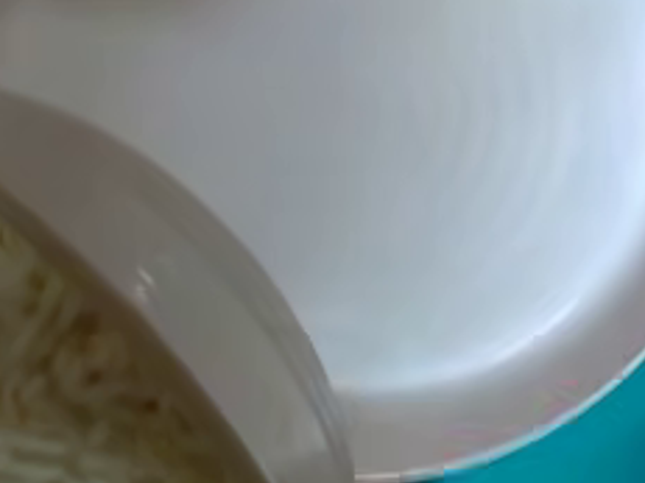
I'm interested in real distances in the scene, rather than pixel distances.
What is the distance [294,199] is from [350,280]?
1.04 inches

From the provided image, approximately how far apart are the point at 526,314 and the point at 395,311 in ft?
0.11

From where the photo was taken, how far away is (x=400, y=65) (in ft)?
0.72

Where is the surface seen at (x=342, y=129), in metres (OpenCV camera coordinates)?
(0.005, -0.028, 0.225)

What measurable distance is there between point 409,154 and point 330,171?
0.02 meters

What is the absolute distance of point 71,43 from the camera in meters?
0.21

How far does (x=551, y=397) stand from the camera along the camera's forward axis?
9.13 inches

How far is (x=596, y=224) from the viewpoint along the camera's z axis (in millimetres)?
228

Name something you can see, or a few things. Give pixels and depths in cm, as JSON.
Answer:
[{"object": "plate", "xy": [356, 129], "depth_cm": 22.5}]

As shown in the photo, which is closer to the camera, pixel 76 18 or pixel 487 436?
pixel 76 18

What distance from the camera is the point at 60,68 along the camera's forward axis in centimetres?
21.5

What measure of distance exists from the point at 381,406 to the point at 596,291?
0.06 meters

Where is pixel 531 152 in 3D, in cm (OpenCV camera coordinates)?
(5.3, -2.3, 22.6)

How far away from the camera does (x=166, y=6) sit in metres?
0.21

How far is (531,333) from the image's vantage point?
0.24m

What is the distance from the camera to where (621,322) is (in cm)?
22.6
